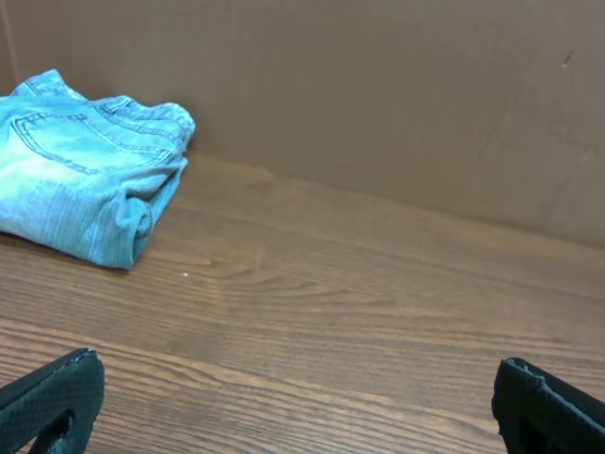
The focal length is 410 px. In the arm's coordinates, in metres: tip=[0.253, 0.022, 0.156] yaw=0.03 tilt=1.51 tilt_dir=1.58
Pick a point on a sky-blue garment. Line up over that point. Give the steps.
Sky-blue garment: at (53, 165)
Spot straight below the gripper: below the picture
Gap right in the picture ≈ -0.206 m
Gap up in the picture ≈ 0.281 m
Picture right, in the arm's axes = (cos(yaw), sin(yaw)) = (cos(0.03), sin(0.03)) = (1.000, 0.030)
Picture up, in the arm's axes = (-sin(yaw), cos(yaw)) = (-0.030, 1.000)
Move = gap right · picture right + gap up · picture up = -0.206 · (1.000, 0.030) + 0.281 · (-0.030, 1.000) = (-0.214, 0.275) m
Goal = tip + move = (0.253, 0.022) + (-0.214, 0.275) = (0.039, 0.297) m
Distance to move = √((-0.214)² + 0.275²) = 0.348 m
Lined up to begin with (within 0.02 m)? 0.348 ≥ 0.02, so no
